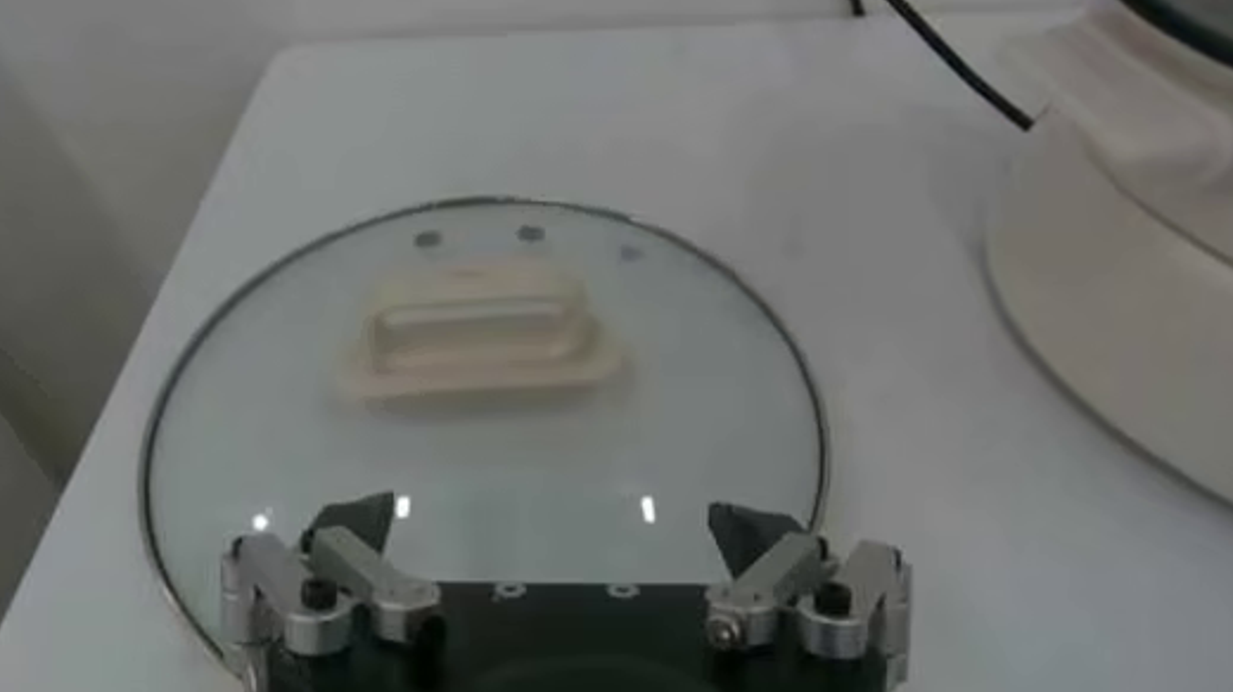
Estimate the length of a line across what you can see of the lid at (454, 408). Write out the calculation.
True size: about 28.3 cm
Endpoints: (145, 450), (799, 362)
Size in pixels = sqrt((799 - 145)^2 + (450 - 362)^2) = 660 px
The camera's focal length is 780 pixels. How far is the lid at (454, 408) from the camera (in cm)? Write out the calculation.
Distance from the camera = focal length * true size / size in pixels = 780 * 28.3 / 660 = 33.4 cm
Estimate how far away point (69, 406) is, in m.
0.863
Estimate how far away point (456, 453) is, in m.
0.315
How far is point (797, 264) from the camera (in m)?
0.400
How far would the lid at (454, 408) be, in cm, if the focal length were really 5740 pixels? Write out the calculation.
Distance from the camera = focal length * true size / size in pixels = 5740 * 28.3 / 660 = 246.1 cm
